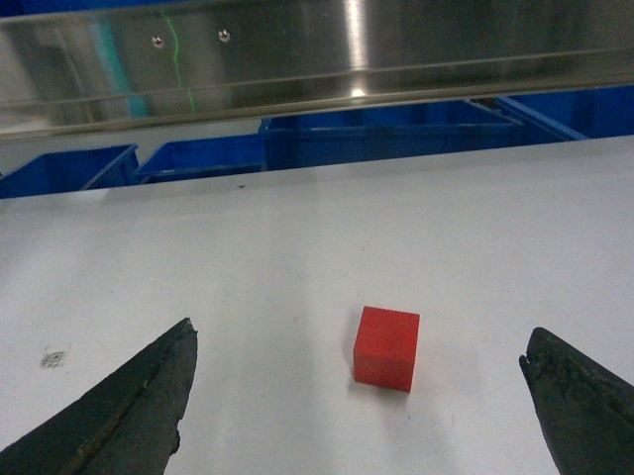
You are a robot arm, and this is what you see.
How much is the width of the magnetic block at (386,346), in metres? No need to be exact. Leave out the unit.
0.03
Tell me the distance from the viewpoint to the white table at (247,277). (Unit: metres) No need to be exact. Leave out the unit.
0.33
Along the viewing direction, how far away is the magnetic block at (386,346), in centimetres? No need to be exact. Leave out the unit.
23
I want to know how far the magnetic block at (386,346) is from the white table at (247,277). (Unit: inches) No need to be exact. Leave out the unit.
6
